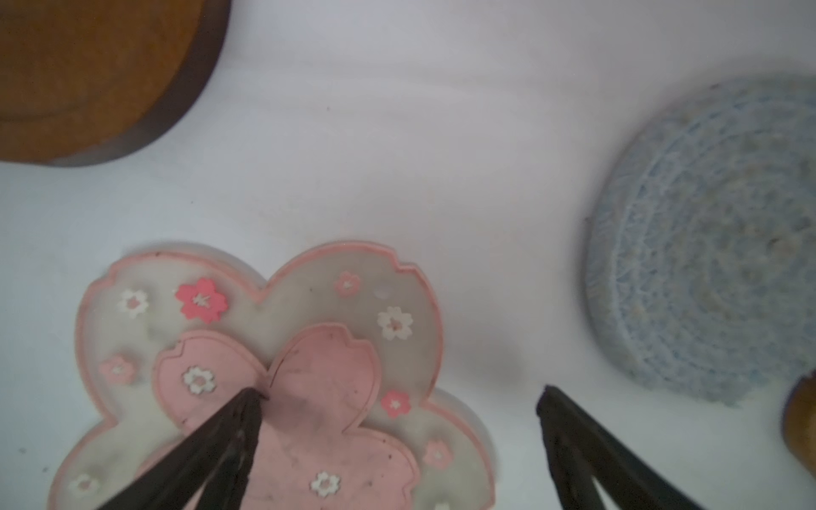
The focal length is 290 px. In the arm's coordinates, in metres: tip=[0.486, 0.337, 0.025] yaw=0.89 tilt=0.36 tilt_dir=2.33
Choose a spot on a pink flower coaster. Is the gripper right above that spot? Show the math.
Pink flower coaster: pixel (332, 344)
Spot straight below the gripper: (393, 390)
Error right in the picture ~ -0.021 m
Error up in the picture ~ 0.016 m
Picture right, in the arm's axes = (cos(yaw), sin(yaw)) = (cos(0.89), sin(0.89)) = (0.629, 0.777)
Picture up, in the arm's axes = (-sin(yaw), cos(yaw)) = (-0.777, 0.629)
Move = error right * picture right + error up * picture up = -0.021 * (0.629, 0.777) + 0.016 * (-0.777, 0.629) = (-0.026, -0.006) m
Goal = tip + move = (0.486, 0.337) + (-0.026, -0.006) = (0.460, 0.331) m
Distance to move = sqrt((-0.026)**2 + (-0.006)**2) = 0.027 m
Lined up (within 0.02 m)? 0.027 >= 0.02, so no
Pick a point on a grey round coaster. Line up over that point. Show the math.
Grey round coaster: pixel (701, 262)
Spot straight below the gripper: (393, 390)
Error right in the picture ~ 0.105 m
Error up in the picture ~ 0.042 m
Picture right, in the arm's axes = (cos(yaw), sin(yaw)) = (cos(0.89), sin(0.89)) = (0.629, 0.777)
Picture up, in the arm's axes = (-sin(yaw), cos(yaw)) = (-0.777, 0.629)
Move = error right * picture right + error up * picture up = 0.105 * (0.629, 0.777) + 0.042 * (-0.777, 0.629) = (0.033, 0.108) m
Goal = tip + move = (0.486, 0.337) + (0.033, 0.108) = (0.519, 0.445) m
Distance to move = sqrt(0.033**2 + 0.108**2) = 0.113 m
Lined up already (within 0.02 m)? 0.113 >= 0.02, so no
